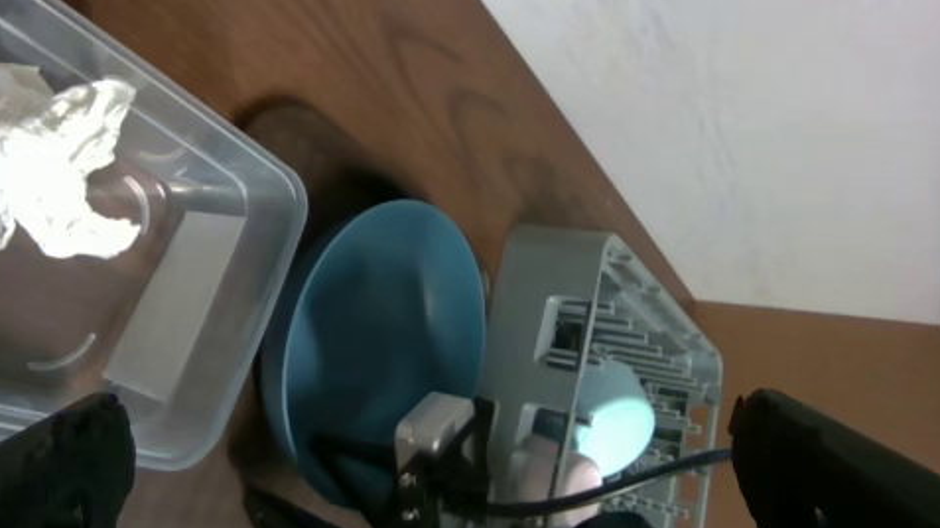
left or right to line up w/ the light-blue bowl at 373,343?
Confirmed: left.
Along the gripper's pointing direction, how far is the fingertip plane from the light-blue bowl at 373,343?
The light-blue bowl at 373,343: 12.1 inches.
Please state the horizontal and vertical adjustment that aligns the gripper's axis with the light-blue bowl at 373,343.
It's 1.6 inches left and 9.1 inches down in the gripper's frame.
